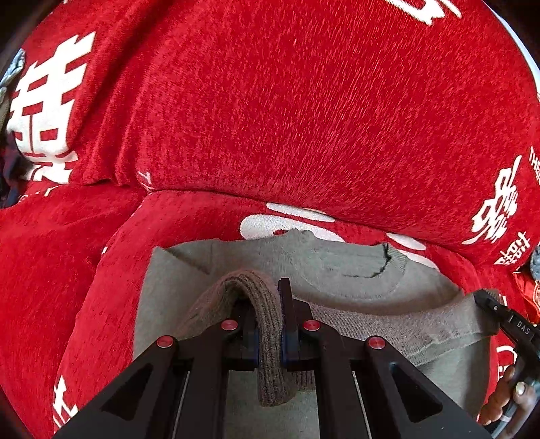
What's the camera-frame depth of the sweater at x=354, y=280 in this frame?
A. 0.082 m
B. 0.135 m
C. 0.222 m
C
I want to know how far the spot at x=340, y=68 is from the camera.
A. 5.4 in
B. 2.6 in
A
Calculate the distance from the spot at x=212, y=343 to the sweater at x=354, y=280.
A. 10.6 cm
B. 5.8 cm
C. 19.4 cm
C
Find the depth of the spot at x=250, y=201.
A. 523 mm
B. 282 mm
B
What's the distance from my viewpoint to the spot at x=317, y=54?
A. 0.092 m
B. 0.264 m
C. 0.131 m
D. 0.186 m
C
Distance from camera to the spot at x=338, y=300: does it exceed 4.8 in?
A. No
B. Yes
B
